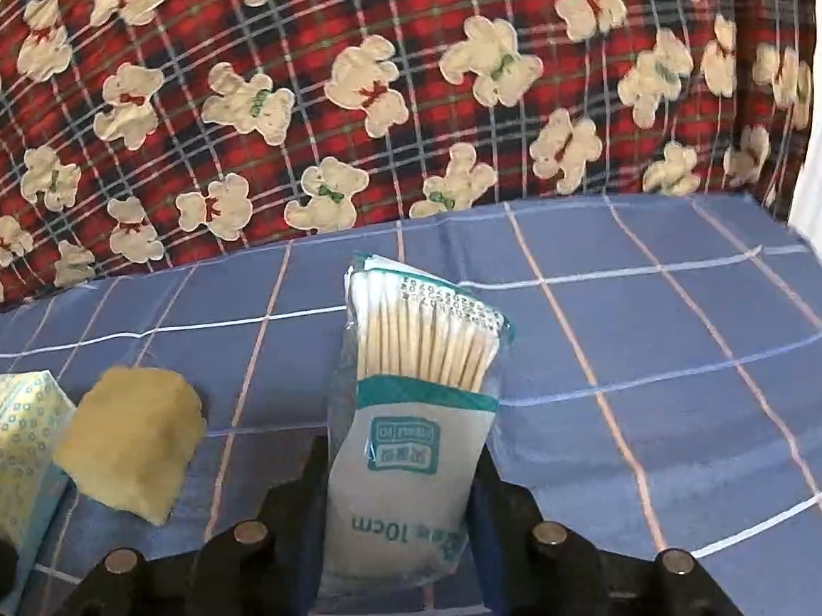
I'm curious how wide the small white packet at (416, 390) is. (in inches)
1.6 inches

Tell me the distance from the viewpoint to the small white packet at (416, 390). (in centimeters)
10.9 centimeters

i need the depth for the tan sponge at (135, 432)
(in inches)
6.1 inches

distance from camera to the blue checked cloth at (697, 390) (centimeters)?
17.6 centimeters

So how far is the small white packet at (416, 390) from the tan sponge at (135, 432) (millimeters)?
126 millimeters

